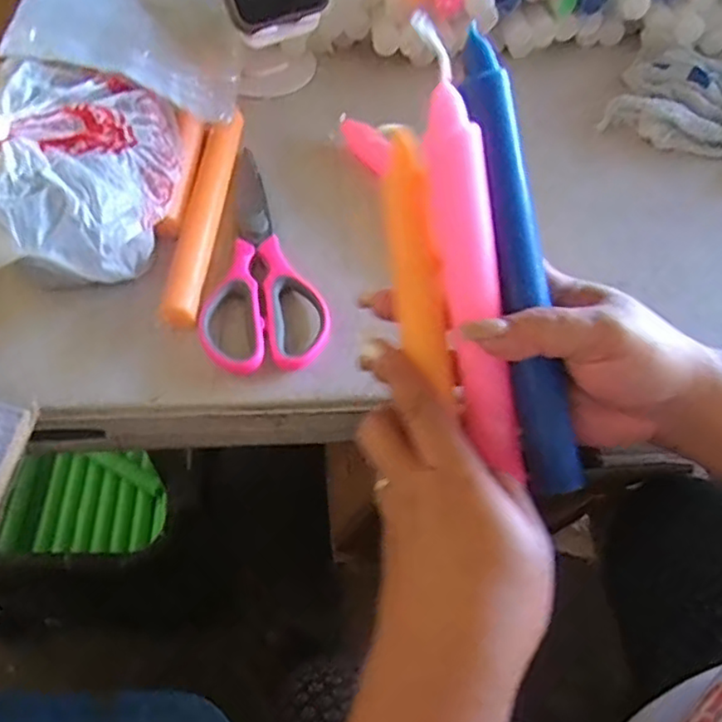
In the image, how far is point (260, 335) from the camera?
1.299ft

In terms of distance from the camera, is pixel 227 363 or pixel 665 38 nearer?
pixel 227 363

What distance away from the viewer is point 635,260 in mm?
444

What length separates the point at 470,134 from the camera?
10.59 inches

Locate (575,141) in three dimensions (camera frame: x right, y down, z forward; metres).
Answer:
(0.174, -0.178, 0.531)

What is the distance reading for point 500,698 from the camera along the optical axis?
0.232 metres

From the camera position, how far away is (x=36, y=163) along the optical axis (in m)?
0.379

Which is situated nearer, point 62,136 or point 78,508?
point 62,136

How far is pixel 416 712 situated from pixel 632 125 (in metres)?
0.493

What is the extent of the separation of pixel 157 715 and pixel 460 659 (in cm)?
26.8

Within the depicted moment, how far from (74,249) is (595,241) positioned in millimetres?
339

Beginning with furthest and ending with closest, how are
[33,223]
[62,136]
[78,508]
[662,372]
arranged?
1. [78,508]
2. [62,136]
3. [33,223]
4. [662,372]

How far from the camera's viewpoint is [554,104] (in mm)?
563

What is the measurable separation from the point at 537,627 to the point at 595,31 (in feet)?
1.823

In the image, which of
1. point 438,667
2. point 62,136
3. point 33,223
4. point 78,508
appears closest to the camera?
point 438,667

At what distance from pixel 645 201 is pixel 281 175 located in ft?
0.890

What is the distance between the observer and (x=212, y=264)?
43.2cm

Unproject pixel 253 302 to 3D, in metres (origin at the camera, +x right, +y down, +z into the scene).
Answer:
(-0.067, -0.036, 0.407)

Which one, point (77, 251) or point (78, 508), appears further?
point (78, 508)

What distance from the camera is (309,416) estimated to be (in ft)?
1.281

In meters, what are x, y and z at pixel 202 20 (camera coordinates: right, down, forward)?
(-0.129, -0.277, 0.532)

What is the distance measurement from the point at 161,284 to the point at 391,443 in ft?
0.695

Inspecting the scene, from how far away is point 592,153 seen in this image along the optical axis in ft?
1.701
